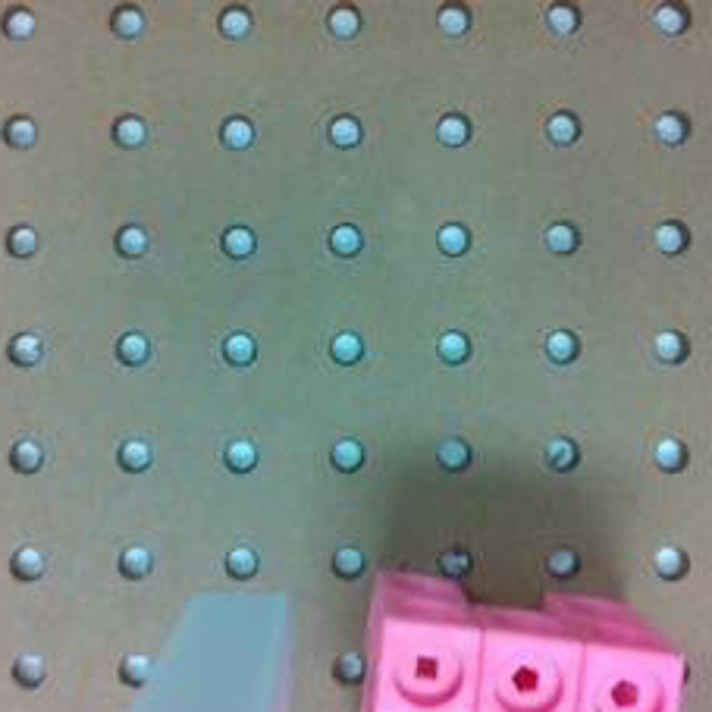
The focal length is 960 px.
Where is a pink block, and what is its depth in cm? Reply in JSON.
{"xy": [531, 650], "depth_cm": 18.8}
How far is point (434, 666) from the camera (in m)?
0.192
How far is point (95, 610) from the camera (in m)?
0.228
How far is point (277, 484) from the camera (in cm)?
22.7
